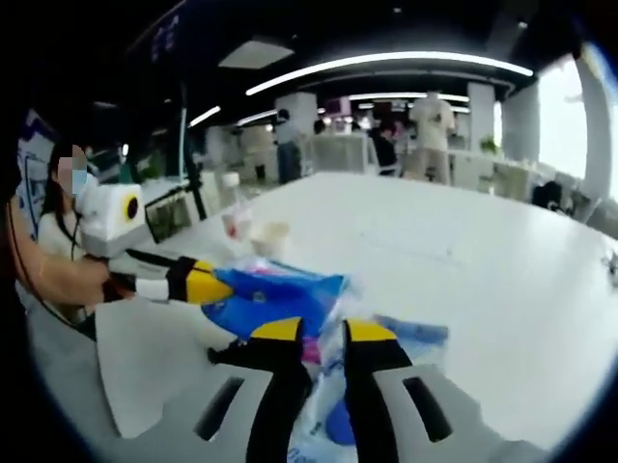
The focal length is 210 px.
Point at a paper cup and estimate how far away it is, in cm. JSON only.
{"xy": [275, 241], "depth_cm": 30.2}
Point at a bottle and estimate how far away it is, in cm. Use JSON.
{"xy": [237, 217], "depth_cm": 33.6}
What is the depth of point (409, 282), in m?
0.300
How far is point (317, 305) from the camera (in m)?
0.142
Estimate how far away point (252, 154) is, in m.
4.813
